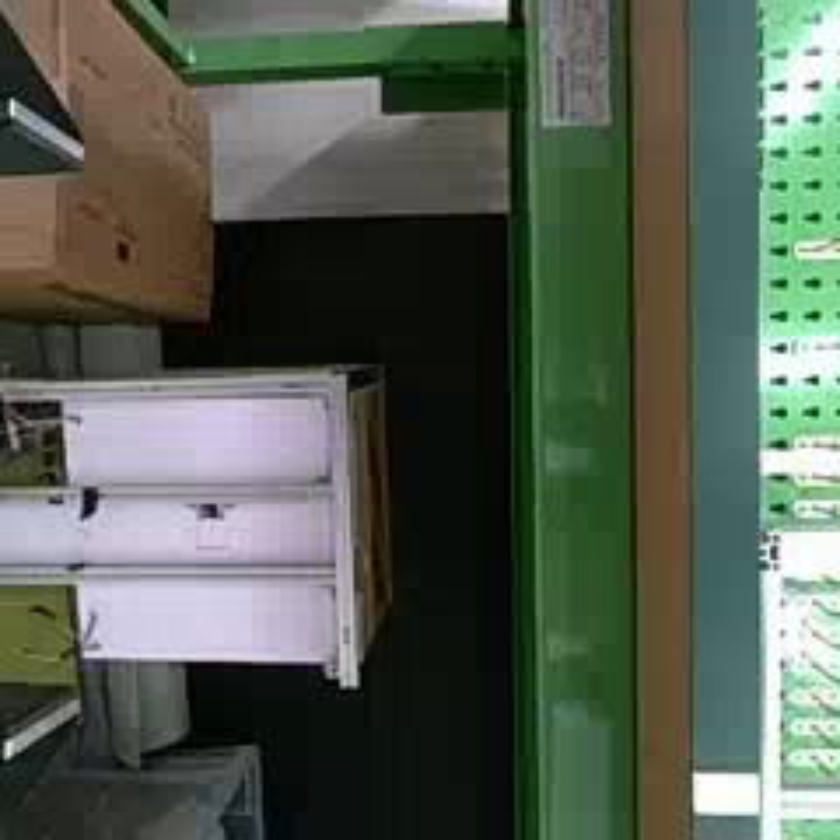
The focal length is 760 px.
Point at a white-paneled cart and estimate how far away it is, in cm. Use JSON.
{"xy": [180, 495], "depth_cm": 87.0}
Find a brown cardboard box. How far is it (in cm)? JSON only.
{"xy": [71, 246], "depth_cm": 74.6}
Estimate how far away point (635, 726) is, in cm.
45.5
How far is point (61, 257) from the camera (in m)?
0.728
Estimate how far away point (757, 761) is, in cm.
33.1
